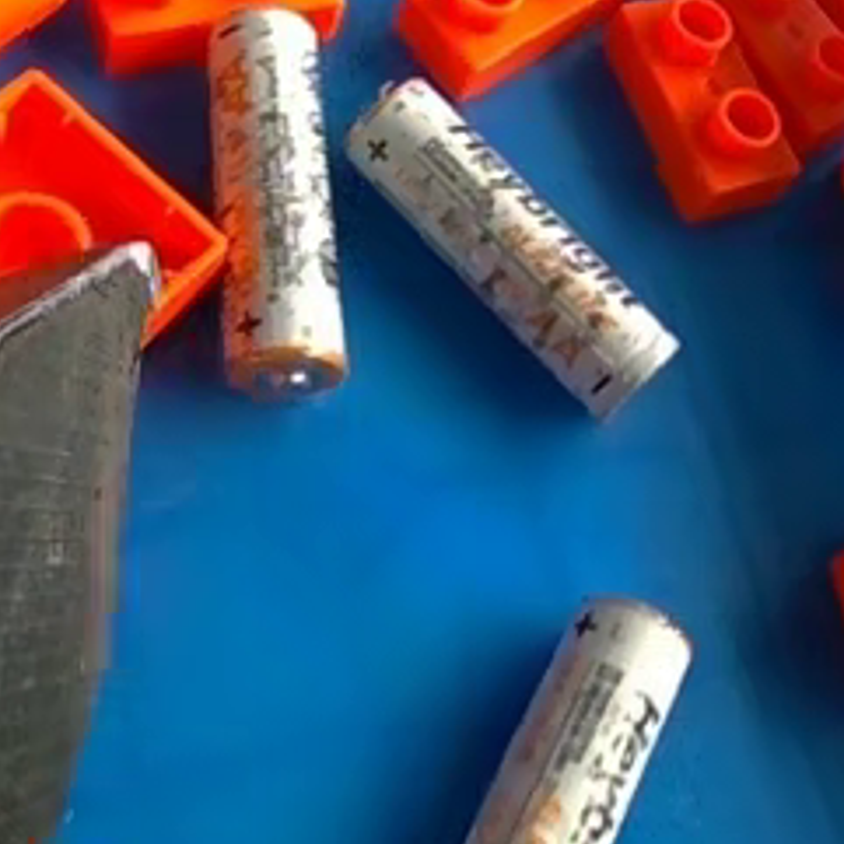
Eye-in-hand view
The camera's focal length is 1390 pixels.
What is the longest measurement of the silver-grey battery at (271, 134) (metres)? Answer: Roughly 0.048 metres at its longest.
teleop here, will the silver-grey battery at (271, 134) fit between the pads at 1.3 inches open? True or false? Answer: True
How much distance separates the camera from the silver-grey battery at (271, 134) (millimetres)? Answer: The camera is 165 millimetres from the silver-grey battery at (271, 134).
